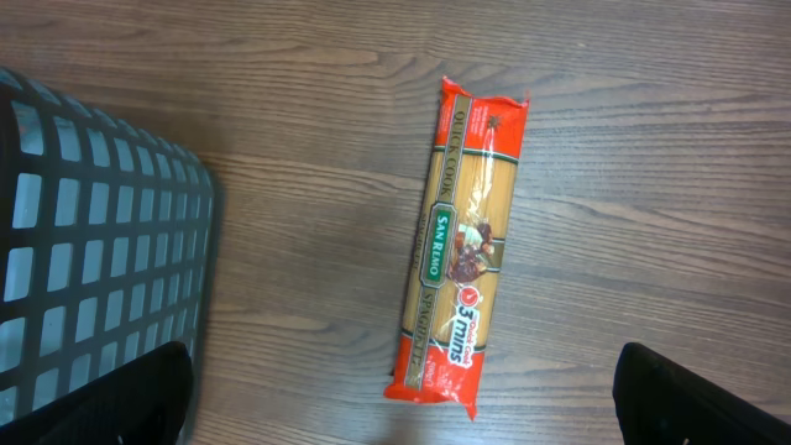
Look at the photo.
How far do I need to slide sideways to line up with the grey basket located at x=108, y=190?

18 centimeters to the left

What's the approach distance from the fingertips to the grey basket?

16 centimeters

